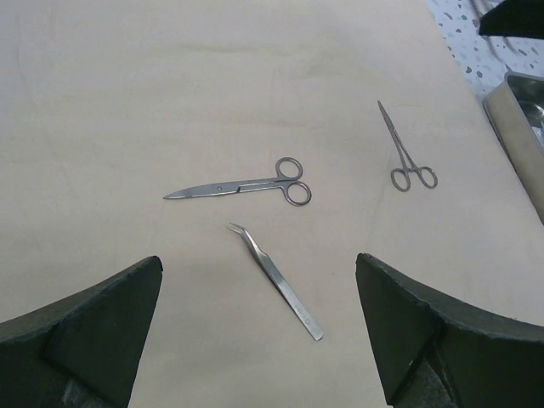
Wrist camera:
Query: What distance separates the surface at (446, 297) from the camera?
Result: 9.6 cm
Query: Compare the depth of the surface at (55, 240) and the surface at (203, 167); which is closer to the camera?
Result: The surface at (55, 240)
Query: Is the surface at (257, 53) set back farther from the camera than the surface at (1, 299)? Reply YES or NO.
Result: YES
Query: Give me the range from the camera to the surface at (277, 36).
Result: 40.4 cm
Query: What's the depth to the surface at (379, 265)?
Result: 12.6 cm
Query: In three-dimensional space, how far apart are the surface at (446, 297) and the surface at (203, 167)?
Result: 24.2 cm
Query: how far is the surface at (55, 240) from the surface at (277, 36) in real life
Result: 32.9 cm
